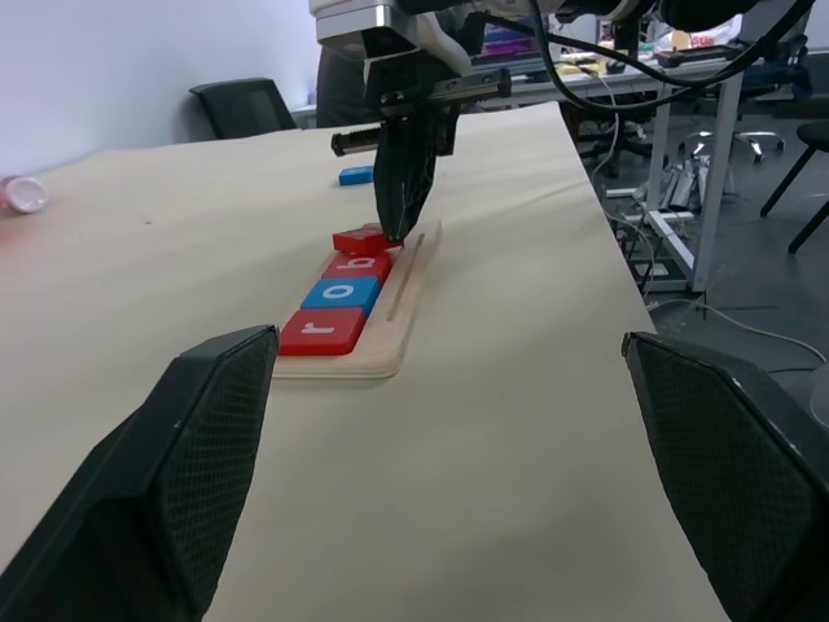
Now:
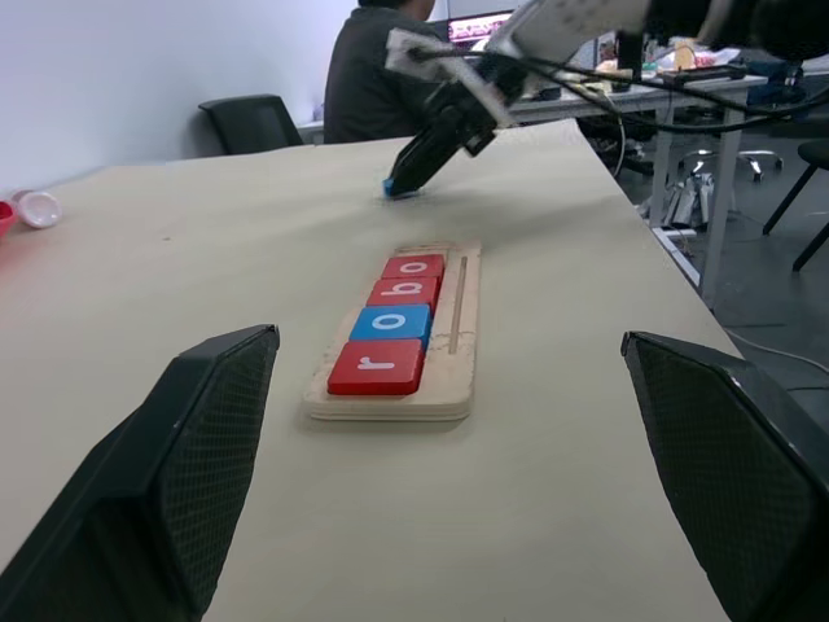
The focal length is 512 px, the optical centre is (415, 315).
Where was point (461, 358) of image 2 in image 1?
[397, 324]
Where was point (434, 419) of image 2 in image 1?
[366, 377]
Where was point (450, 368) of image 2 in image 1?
[384, 333]
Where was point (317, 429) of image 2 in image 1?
hidden
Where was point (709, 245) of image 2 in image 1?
[702, 228]
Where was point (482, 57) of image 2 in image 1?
moved
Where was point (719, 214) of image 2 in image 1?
[713, 196]
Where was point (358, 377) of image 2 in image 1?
[300, 340]
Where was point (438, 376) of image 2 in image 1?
[373, 339]
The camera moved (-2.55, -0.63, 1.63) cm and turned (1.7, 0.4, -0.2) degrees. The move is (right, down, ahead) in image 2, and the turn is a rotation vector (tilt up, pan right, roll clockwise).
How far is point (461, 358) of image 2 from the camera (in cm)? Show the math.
Same point in image 1: (397, 324)
Lens distortion: small
With the camera's turn undone = (397, 324) rotated by (-1.7, -0.4, 0.2) degrees = (393, 339)
Disparity in x = 393 - 461 = -68 px
Pixels from centre = 393 - 415 = -22 px
Depth = (focal length * move right - pixels from centre * move ahead) / disparity = (512 * (-2.55) - (-22) * 1.63) / (-68) = (-1305.6 - (-35.86)) / (-68) = -1269.74 / (-68) = 18.7 cm
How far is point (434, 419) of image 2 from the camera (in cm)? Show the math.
Same point in image 1: (366, 377)
Lens distortion: small
With the camera's turn undone = (366, 377) rotated by (-1.7, -0.4, 0.2) degrees = (362, 392)
Disparity in x = 362 - 434 = -72 px
Pixels from centre = 362 - 415 = -53 px
Depth = (focal length * move right - pixels from centre * move ahead) / disparity = (512 * (-2.55) - (-53) * 1.63) / (-72) = (-1305.6 - (-86.39)) / (-72) = -1219.21 / (-72) = 16.9 cm
